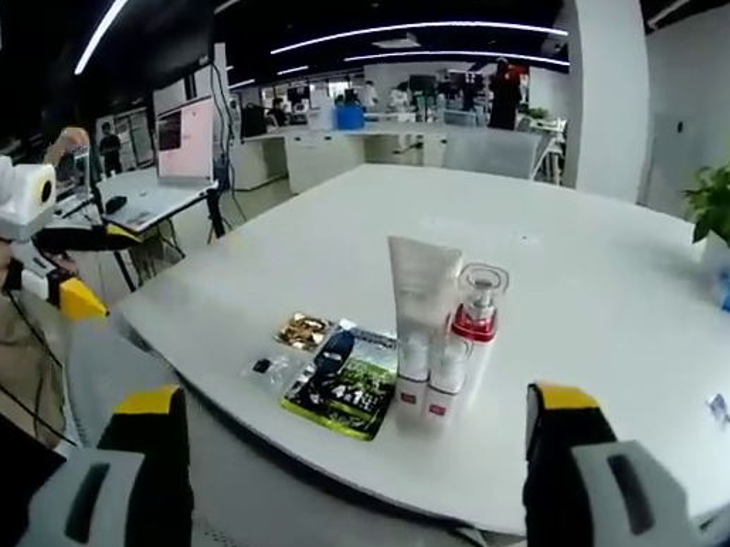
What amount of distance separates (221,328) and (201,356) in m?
0.063

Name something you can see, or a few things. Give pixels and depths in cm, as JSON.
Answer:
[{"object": "skincare bottles", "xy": [435, 343], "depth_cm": 22.5}]

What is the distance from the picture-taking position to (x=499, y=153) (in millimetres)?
1127

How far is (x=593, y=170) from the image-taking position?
1948 mm

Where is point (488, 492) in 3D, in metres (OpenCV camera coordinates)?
(0.114, 0.203, 0.201)

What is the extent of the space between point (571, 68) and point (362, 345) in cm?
307.6

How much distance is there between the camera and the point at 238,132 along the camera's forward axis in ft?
10.620

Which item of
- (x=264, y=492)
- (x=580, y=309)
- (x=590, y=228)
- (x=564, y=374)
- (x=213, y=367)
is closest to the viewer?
(x=264, y=492)

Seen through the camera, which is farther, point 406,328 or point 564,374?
point 564,374

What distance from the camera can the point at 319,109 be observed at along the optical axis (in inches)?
108.50

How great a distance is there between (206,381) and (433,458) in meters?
0.286

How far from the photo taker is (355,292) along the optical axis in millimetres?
484

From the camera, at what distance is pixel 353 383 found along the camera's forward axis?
1.073 ft

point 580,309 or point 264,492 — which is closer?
point 264,492

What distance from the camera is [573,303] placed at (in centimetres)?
40.7

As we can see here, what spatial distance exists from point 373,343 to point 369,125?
10.324ft

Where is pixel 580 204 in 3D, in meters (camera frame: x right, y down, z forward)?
(0.725, -0.218, 0.787)

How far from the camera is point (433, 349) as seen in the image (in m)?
0.222
